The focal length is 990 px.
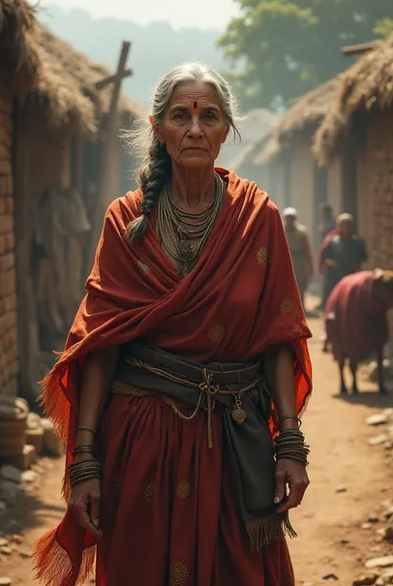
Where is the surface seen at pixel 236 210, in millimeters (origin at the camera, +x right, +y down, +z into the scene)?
(119, -244, 2954)

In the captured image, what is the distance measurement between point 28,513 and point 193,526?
3.21 metres

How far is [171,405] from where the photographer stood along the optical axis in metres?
2.86

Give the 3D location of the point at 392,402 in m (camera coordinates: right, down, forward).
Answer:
(1.73, 0.97, 8.74)

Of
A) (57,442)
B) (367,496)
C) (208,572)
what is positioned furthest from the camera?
(57,442)

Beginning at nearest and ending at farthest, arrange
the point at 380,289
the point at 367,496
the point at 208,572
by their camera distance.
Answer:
1. the point at 208,572
2. the point at 367,496
3. the point at 380,289

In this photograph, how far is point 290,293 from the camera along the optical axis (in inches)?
116

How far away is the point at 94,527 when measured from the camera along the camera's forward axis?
2.82 metres

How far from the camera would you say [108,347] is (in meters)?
2.90

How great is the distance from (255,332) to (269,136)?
83.9 feet

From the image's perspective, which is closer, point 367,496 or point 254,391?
point 254,391

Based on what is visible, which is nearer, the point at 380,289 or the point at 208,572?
the point at 208,572

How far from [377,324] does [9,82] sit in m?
3.96

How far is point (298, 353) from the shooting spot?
9.71ft

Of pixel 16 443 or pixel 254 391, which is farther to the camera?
pixel 16 443

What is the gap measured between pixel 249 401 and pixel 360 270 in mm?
10282

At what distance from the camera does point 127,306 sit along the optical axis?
288cm

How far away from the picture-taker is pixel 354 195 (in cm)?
1500

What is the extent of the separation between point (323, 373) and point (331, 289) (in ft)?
9.98

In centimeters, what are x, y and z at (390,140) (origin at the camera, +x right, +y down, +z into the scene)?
(201, -157, 1029)

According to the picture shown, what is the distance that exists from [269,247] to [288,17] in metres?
34.3

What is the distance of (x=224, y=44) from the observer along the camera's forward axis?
37.2 m

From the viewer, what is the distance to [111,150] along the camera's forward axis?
13536 millimetres
